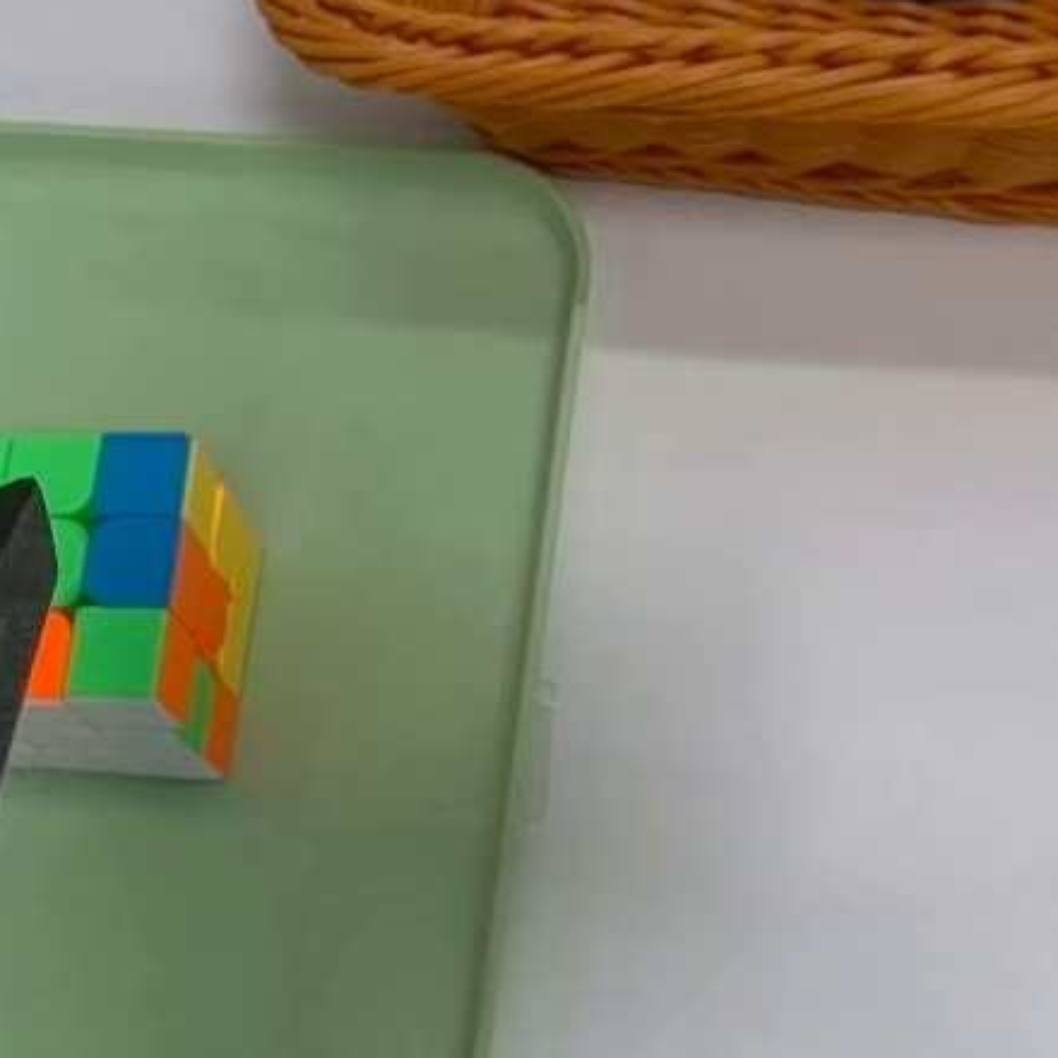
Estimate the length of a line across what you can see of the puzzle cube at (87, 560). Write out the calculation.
True span ≈ 7.0 cm
Edges: (87, 434), (87, 770)
Span in the image = 770 - 434 = 336 px
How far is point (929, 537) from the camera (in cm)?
34.9
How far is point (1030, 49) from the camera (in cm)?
28.8
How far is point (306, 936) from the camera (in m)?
0.327
